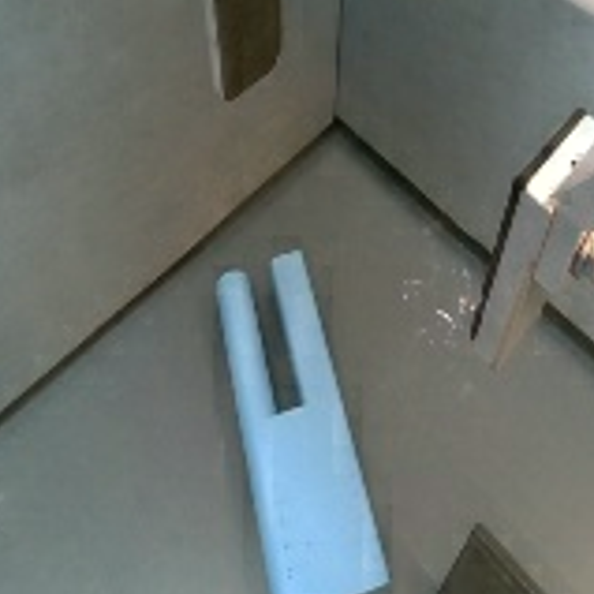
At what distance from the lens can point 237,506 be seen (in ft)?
0.963

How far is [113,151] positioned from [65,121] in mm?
28

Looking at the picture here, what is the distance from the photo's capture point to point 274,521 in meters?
0.269

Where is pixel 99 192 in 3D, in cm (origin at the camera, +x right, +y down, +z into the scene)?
(-11.1, -4.4, 33.4)

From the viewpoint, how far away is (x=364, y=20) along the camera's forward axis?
39.8 cm

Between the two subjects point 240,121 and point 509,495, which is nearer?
point 509,495

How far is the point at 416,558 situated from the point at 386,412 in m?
0.060

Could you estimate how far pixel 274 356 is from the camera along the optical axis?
0.333m

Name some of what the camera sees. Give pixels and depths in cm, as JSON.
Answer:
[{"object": "grey floor", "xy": [125, 476], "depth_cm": 30.4}]

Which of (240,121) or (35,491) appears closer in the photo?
(35,491)

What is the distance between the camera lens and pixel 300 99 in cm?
39.4

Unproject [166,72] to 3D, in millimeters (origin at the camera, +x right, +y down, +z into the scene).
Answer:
(-77, -99, 349)

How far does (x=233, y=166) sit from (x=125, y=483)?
159 millimetres

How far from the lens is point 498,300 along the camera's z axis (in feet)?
0.392

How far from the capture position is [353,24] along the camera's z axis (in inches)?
15.85

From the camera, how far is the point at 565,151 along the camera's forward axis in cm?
10.7

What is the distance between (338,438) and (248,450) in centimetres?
4.4

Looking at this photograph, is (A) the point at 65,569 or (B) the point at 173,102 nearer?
(A) the point at 65,569
